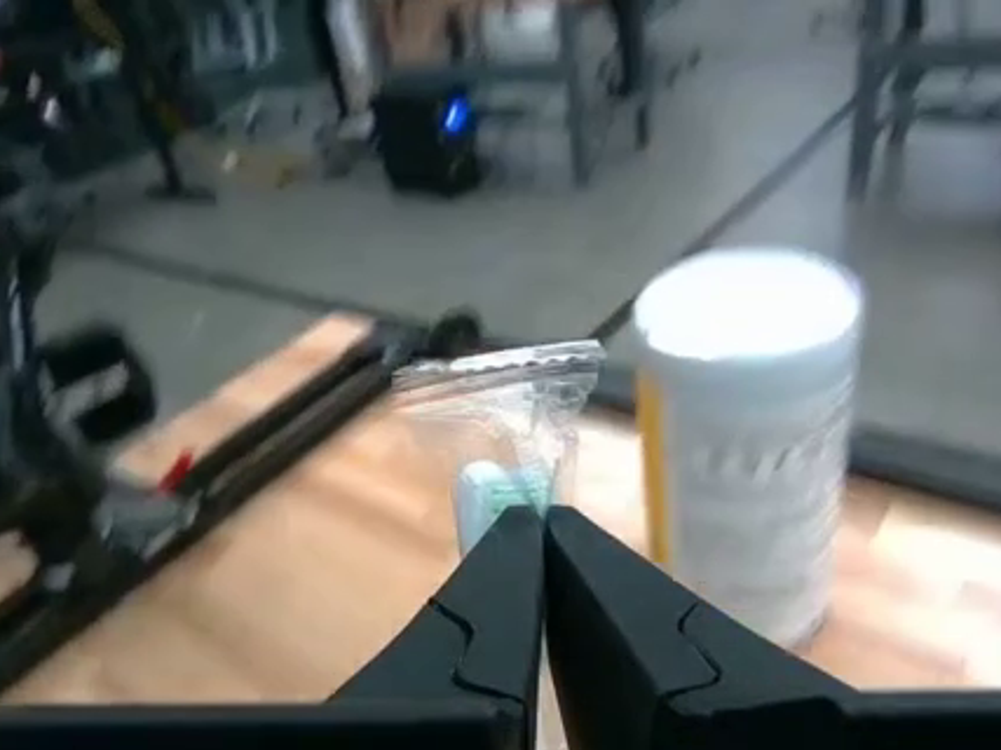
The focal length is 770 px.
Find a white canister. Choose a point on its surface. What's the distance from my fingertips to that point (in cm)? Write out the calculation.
Where the fingertips would meet: at (555, 545), depth: about 10.9 cm
White canister: at (748, 315), depth: about 36.0 cm
Ahead = object depth - fingertip depth = 36.0 - 10.9 = 25.1 cm
Right of the fingertips: about 11.6 cm
Down from the fingertips: about -6.5 cm
Total distance = sqrt(ahead^2 + right^2 + down^2) = sqrt(25.1^2 + 11.6^2 + (-6.5)^2) = 28.4 cm
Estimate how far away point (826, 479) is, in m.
0.38
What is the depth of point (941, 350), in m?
2.06
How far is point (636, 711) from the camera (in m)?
0.07
